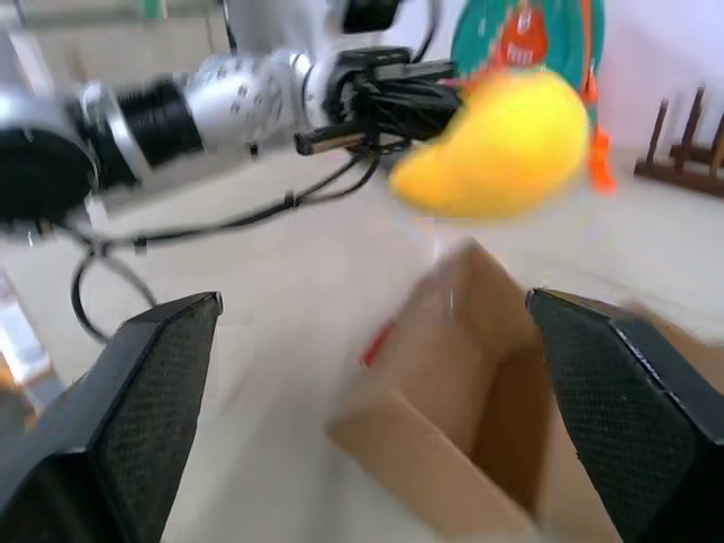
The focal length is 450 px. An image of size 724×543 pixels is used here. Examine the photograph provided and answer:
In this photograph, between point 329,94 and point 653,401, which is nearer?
point 653,401

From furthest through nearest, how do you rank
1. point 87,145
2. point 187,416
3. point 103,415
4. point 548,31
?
point 548,31
point 87,145
point 187,416
point 103,415

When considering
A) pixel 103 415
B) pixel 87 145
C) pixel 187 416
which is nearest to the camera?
pixel 103 415

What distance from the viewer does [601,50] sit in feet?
1.873

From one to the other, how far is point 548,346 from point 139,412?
0.258 feet

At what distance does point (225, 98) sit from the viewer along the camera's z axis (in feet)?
0.988

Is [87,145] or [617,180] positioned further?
[617,180]

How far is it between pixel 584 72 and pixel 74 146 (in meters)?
0.591

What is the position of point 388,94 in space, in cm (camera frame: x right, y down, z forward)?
(1.9, -9.5, 24.3)

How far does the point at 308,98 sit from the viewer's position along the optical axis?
0.288 meters

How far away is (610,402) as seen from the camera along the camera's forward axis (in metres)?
0.070

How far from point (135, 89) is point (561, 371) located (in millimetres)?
310

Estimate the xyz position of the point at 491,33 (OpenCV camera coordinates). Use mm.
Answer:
(211, -361, 677)

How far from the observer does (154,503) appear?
67 mm

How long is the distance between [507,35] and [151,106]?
1.860 feet

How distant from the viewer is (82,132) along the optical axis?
0.266 meters

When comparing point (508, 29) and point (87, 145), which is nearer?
point (87, 145)

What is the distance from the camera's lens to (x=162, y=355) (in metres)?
0.072

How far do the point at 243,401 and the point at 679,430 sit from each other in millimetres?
289

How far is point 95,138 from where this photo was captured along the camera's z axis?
0.271 meters

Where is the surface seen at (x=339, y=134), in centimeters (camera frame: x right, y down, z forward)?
(-0.7, -7.7, 25.2)

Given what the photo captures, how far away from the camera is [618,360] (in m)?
0.069
